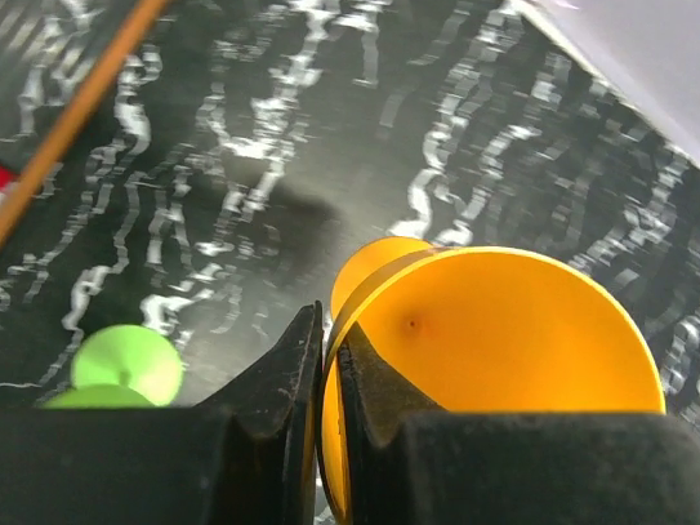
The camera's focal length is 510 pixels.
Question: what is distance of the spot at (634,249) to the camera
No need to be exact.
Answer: about 19 inches

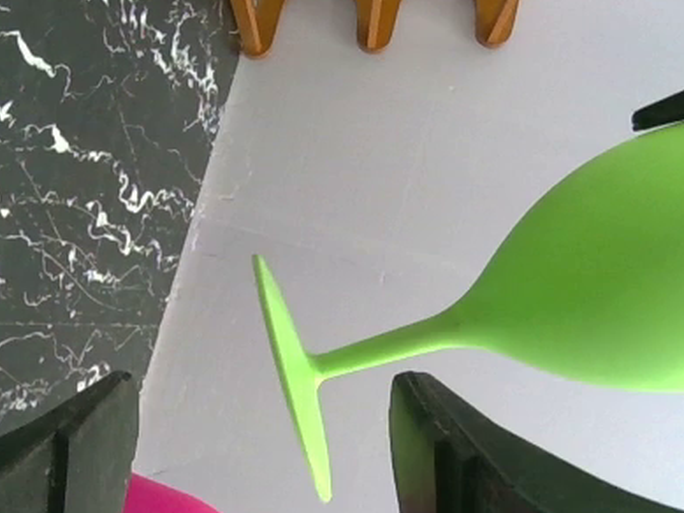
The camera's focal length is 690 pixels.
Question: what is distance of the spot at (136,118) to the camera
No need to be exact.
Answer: about 22 inches

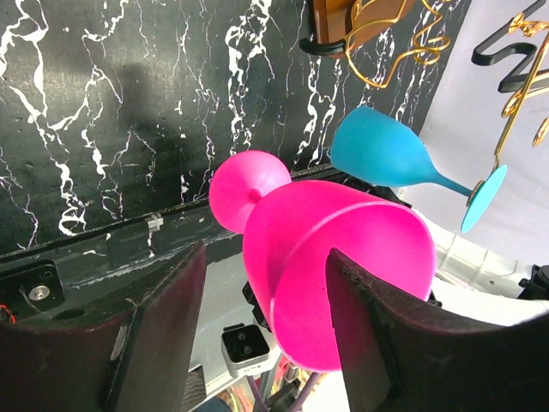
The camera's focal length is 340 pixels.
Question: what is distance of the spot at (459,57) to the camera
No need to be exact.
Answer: about 27 inches

